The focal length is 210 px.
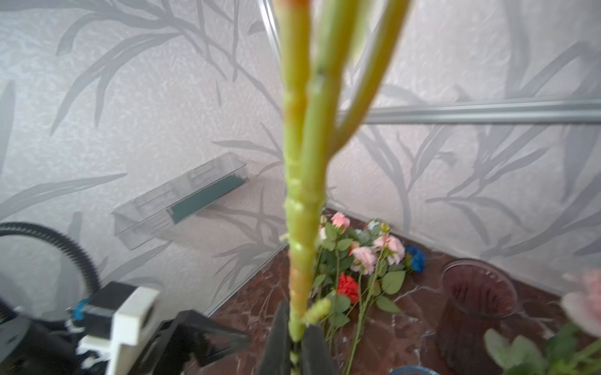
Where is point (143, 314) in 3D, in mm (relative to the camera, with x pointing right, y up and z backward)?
(-121, -95, -172)

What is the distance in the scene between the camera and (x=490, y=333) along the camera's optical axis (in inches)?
7.68

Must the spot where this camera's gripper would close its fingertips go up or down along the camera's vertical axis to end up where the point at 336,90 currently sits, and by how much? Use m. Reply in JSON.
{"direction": "up", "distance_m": 0.074}

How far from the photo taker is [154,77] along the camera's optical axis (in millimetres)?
555

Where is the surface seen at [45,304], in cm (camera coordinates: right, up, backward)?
(-61.0, -26.7, -52.0)

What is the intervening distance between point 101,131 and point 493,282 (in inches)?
33.37

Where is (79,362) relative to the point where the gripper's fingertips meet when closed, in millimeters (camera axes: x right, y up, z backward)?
(-202, -104, -106)

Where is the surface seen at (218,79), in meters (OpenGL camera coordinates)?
(-0.228, 0.315, -0.650)

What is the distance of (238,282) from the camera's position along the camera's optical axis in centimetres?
84.2

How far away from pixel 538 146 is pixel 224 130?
2.461ft

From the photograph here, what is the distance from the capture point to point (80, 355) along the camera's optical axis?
202 mm

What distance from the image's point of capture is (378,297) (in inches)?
21.83

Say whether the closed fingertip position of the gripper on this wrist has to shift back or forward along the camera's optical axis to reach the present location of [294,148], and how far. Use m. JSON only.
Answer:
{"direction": "back", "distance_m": 0.032}

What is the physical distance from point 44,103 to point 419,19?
802mm

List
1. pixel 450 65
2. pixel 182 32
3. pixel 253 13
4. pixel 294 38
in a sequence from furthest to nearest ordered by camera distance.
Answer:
pixel 253 13, pixel 182 32, pixel 450 65, pixel 294 38

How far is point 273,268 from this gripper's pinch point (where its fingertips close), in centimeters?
71.1

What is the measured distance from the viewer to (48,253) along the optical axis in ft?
1.656

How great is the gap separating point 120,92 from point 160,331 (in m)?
0.548

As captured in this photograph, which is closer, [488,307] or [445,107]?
[488,307]

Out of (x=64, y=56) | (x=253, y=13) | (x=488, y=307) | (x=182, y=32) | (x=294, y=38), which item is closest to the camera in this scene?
(x=294, y=38)

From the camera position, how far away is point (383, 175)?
0.688 meters

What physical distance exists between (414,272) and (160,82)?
2.794 feet

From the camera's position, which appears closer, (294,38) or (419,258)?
(294,38)

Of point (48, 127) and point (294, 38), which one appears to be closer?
point (294, 38)

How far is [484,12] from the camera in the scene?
36.0 cm

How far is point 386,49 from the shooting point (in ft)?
0.200

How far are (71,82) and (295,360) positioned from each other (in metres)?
0.689
